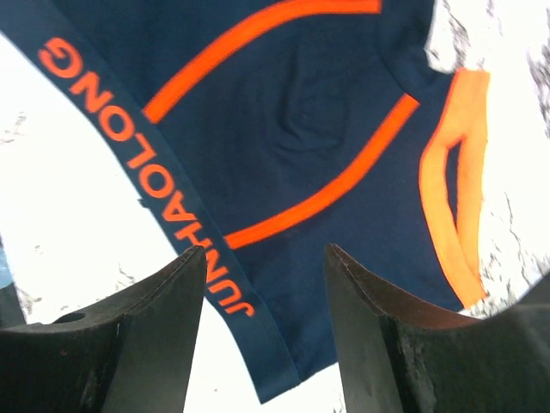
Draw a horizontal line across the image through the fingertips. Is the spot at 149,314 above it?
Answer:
No.
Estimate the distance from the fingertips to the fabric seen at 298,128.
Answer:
94 millimeters away.
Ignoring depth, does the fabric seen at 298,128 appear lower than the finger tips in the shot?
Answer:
No.
